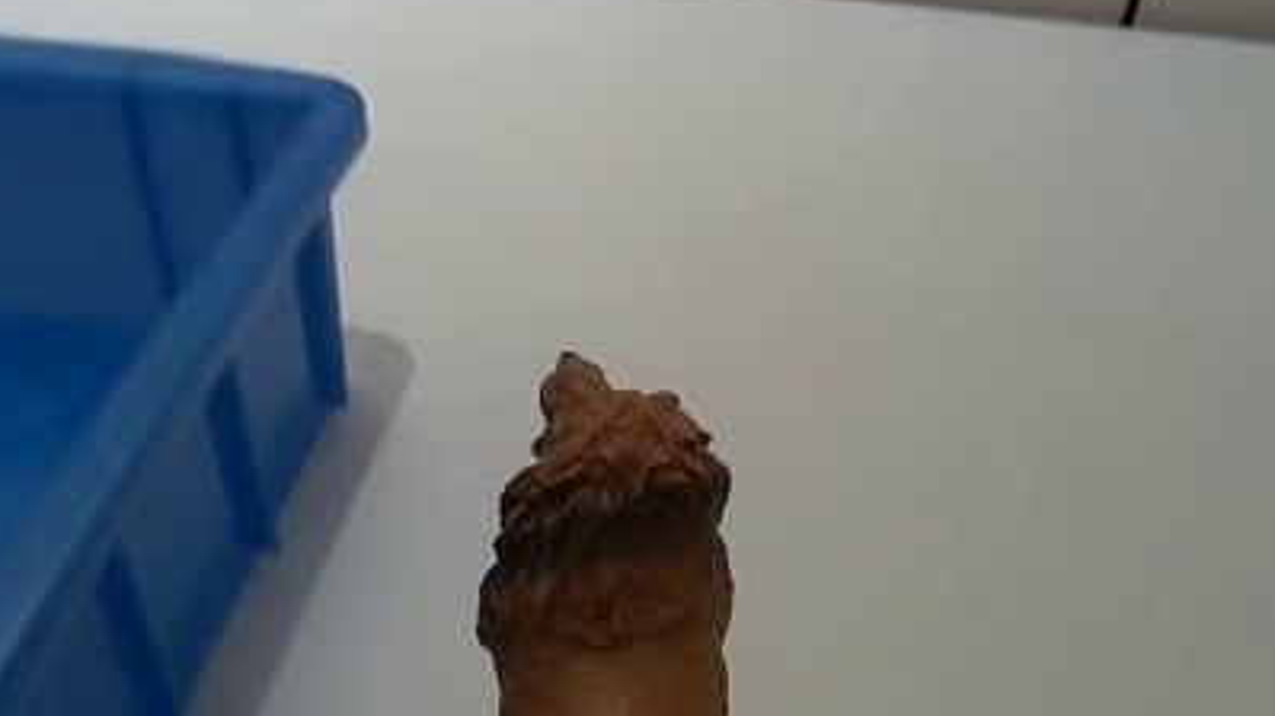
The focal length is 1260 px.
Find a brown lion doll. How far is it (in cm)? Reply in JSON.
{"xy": [608, 628], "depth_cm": 15.8}
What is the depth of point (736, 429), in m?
0.31
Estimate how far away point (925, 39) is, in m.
0.45
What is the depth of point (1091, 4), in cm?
48.4
